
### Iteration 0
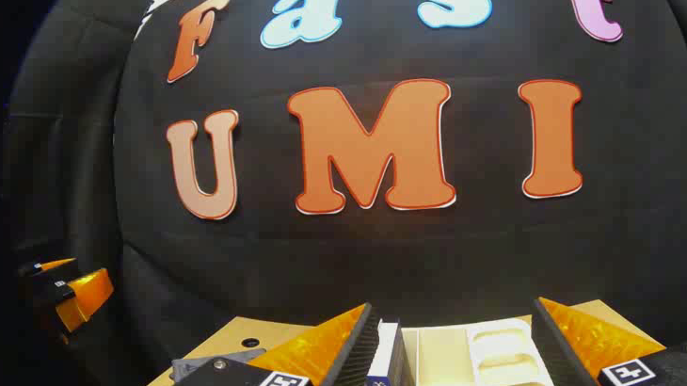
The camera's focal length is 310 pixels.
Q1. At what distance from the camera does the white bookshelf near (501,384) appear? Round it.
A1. about 29cm

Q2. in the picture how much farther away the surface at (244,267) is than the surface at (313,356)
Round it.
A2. about 72cm

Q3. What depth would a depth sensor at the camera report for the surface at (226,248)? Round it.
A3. about 82cm


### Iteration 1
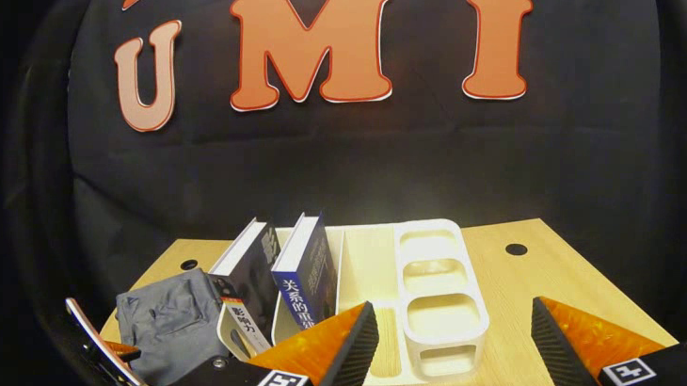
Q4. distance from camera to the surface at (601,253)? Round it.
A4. about 77cm

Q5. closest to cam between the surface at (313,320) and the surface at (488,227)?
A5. the surface at (313,320)

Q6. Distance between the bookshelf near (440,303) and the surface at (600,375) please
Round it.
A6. about 30cm


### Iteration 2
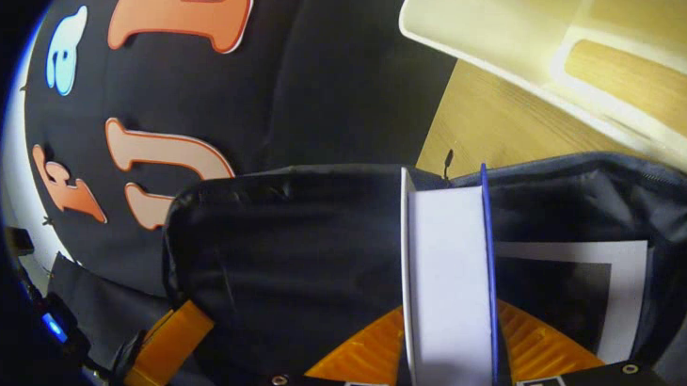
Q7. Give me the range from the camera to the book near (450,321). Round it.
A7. about 11cm

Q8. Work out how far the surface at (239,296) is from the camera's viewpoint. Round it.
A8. about 20cm


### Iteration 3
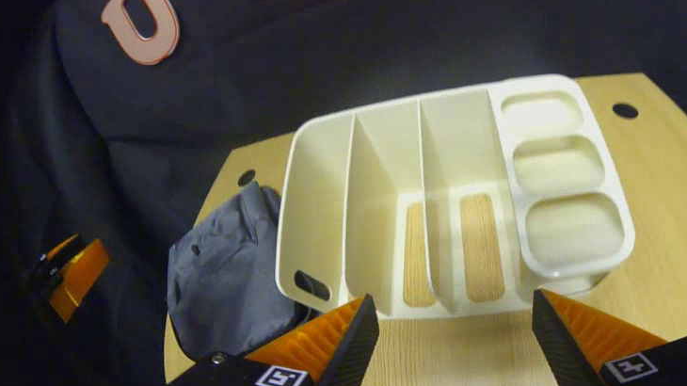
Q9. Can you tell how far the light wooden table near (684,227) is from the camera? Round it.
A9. about 19cm

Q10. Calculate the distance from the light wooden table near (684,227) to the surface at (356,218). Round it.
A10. about 44cm

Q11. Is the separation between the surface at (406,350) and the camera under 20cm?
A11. no

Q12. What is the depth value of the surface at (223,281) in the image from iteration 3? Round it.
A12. about 50cm

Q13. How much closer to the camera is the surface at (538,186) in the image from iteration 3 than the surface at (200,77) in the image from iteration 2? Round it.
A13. 25cm

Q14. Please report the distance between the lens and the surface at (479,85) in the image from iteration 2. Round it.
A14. about 43cm

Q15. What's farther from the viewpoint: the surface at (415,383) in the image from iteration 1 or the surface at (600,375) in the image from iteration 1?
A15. the surface at (415,383) in the image from iteration 1

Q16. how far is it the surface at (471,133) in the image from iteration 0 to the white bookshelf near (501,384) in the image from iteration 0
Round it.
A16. about 59cm

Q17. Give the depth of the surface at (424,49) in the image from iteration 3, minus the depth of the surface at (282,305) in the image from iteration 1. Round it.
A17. 14cm

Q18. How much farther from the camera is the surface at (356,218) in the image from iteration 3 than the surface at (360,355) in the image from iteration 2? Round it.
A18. 24cm

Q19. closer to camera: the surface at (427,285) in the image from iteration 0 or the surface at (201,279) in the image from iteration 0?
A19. the surface at (427,285) in the image from iteration 0

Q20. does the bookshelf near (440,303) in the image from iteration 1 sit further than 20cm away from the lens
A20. yes

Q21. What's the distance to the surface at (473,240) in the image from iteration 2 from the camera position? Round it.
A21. about 11cm

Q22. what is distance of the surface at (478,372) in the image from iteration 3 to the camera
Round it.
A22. about 26cm

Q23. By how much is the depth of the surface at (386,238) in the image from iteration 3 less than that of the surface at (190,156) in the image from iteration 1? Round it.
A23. 32cm

